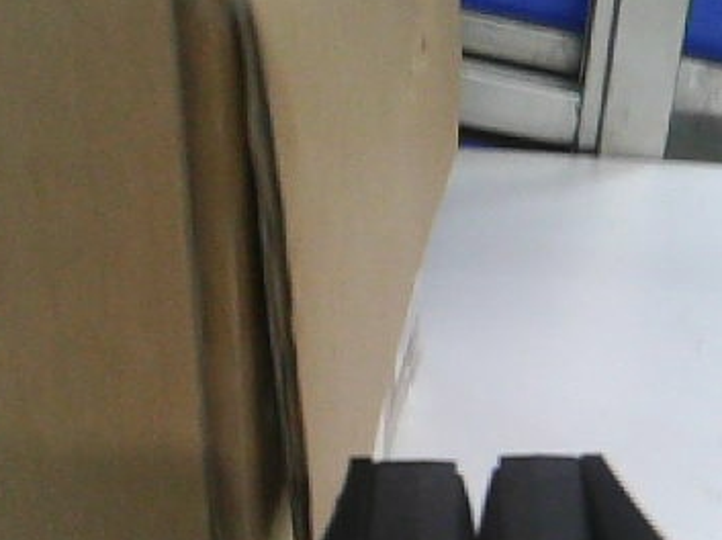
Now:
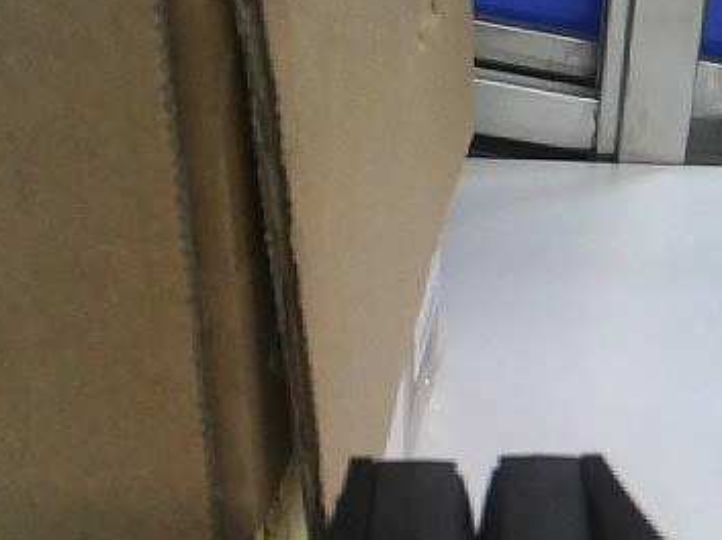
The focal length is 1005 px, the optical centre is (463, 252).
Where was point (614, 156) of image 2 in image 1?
[595, 150]
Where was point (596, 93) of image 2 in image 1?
[579, 87]
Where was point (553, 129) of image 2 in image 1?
[536, 123]
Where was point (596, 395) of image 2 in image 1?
[571, 394]
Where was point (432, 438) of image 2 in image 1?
[411, 432]
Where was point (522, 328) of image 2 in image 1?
[503, 325]
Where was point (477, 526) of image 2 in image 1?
on the gripper
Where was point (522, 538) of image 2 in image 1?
on the gripper
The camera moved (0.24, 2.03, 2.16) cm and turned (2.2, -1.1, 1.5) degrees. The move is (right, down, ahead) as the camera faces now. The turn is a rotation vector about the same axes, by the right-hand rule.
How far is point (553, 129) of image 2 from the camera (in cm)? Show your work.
Same point in image 1: (536, 123)
Lens distortion: small
With the camera's turn undone = (536, 123) rotated by (-2.2, 1.1, -1.5) degrees = (552, 160)
Parallax in y = 160 - 129 = 31 px
Pixels from centre = 160 - 252 = -92 px
Depth = (focal length · move down - pixels from centre · move ahead) / parallax = (1005 · 2.03 - (-92) · 2.16) / 31 = (2040.15 - (-198.72)) / 31 = 2238.87 / 31 = 72.2 cm
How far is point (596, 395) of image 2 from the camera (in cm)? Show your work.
Same point in image 1: (571, 394)
Lens distortion: small
With the camera's turn undone = (571, 394) rotated by (-2.2, 1.1, -1.5) degrees = (596, 431)
Parallax in y = 431 - 395 = 36 px
Pixels from centre = 431 - 252 = 179 px
Depth = (focal length · move down - pixels from centre · move ahead) / parallax = (1005 · 2.03 - 179 · 2.16) / 36 = (2040.15 - 386.64) / 36 = 1653.51 / 36 = 45.9 cm
